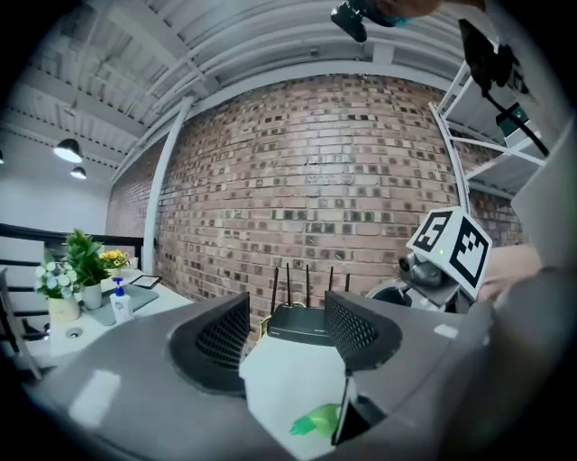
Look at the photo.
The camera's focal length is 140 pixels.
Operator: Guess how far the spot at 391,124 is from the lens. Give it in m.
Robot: 0.557 m.
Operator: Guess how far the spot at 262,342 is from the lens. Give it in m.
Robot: 0.345 m.
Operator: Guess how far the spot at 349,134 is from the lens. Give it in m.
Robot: 0.624 m.
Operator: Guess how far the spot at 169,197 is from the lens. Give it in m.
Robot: 1.015 m.
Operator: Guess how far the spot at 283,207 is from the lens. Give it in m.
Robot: 0.686 m.
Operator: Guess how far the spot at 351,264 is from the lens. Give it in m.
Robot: 0.570 m.
